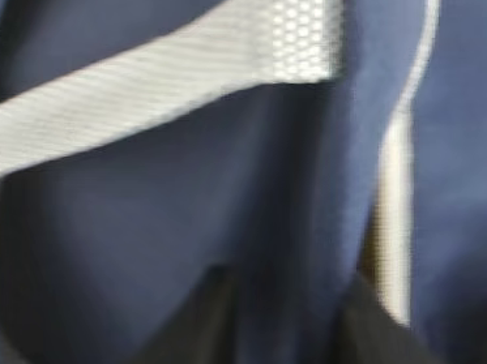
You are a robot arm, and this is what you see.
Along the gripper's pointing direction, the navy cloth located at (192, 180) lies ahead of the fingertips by 1.9 centimetres.
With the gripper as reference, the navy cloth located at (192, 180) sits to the left.
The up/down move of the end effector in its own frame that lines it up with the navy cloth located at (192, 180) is 2.3 centimetres up.
